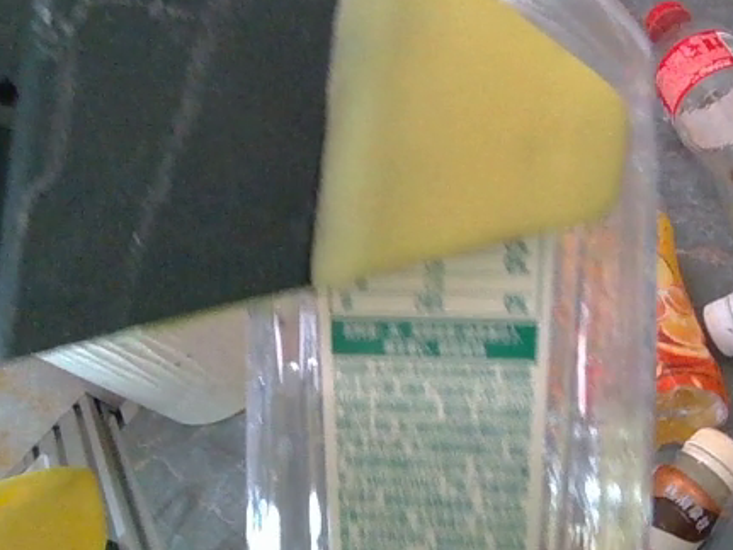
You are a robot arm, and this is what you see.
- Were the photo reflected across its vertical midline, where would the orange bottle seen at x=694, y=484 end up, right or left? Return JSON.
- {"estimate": "left"}
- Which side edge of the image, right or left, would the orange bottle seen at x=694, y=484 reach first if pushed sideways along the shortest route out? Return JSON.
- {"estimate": "right"}
